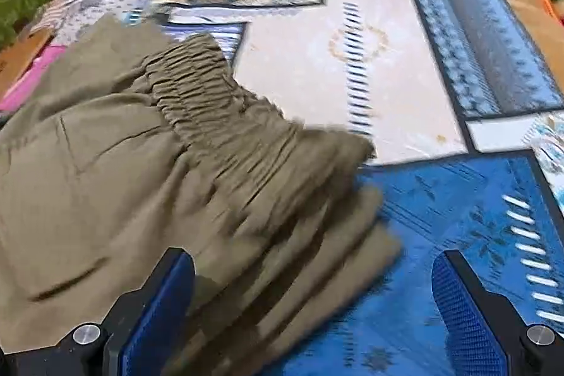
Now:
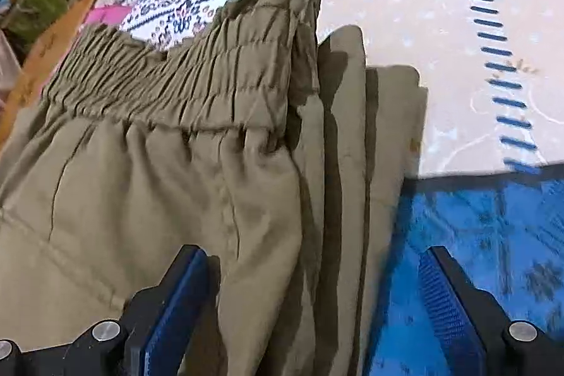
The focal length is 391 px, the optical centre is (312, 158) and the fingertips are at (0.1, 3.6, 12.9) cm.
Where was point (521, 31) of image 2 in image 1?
[378, 94]
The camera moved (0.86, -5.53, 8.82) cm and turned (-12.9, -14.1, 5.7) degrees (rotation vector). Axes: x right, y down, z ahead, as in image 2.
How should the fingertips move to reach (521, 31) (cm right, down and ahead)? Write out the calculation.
Match in image 1: (378, 94)
Lens distortion: too large to triangulate
Estimated depth ≈ 15.4 cm
Right of the camera ≈ 9.6 cm
Down from the camera ≈ -5.8 cm
From the fingertips = (right, down, depth) − fingertips = (9.6, -5.8, 15.4) − (0.1, 3.6, 12.9) = (9.5, -9.4, 2.5) cm
Between the fingers? no
